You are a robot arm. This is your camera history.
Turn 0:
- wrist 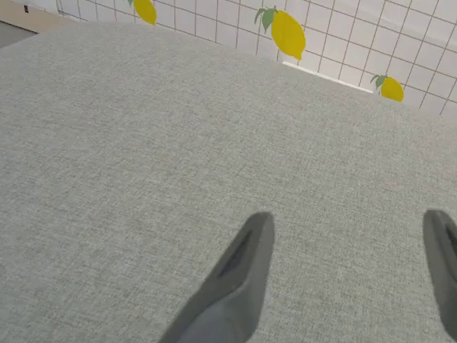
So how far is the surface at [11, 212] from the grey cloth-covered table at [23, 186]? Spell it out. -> Two centimetres.
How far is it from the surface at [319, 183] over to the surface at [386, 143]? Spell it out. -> Eight centimetres.
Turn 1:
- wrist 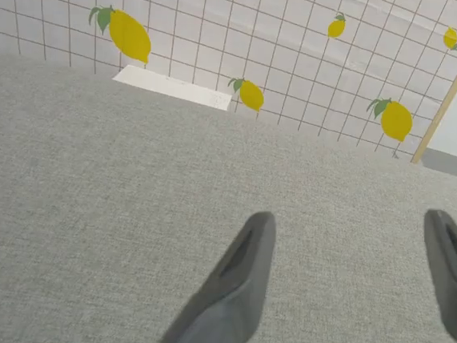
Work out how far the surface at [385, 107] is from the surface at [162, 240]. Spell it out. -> Seventy-five centimetres.
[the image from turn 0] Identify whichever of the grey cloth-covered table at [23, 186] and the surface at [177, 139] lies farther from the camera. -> The surface at [177, 139].
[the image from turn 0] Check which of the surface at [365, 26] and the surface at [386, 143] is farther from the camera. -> The surface at [365, 26].
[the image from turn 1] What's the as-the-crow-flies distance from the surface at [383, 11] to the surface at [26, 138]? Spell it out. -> Sixty-nine centimetres.
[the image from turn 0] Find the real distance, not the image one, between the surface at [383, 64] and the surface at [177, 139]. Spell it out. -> Sixty-nine centimetres.
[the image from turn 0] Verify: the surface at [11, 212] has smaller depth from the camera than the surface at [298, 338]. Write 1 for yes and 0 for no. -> 0
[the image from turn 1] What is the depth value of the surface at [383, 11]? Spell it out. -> Seventy-five centimetres.
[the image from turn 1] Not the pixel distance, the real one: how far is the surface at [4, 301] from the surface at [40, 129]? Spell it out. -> Fourteen centimetres.
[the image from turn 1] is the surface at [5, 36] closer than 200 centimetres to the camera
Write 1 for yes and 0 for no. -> 1
